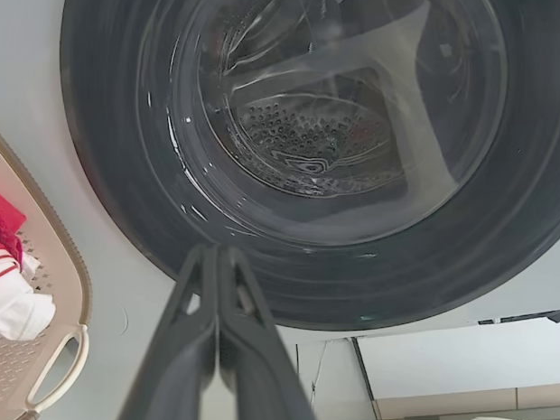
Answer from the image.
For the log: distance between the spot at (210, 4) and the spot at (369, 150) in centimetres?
20.9 cm
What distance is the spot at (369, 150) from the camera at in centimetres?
46.3 cm
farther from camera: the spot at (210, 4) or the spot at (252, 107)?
the spot at (252, 107)
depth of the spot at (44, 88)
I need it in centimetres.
42.4 cm
